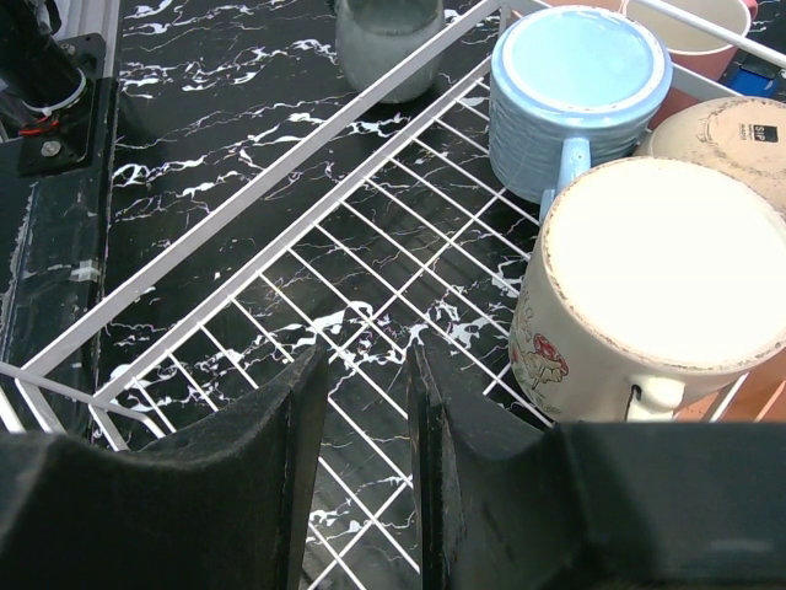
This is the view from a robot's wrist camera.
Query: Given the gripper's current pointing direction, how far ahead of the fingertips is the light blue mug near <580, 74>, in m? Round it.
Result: 0.19 m
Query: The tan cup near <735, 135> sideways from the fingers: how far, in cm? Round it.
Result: 18 cm to the right
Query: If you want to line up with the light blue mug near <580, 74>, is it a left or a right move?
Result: Right
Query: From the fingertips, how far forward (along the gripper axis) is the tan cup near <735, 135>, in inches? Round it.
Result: 5 in
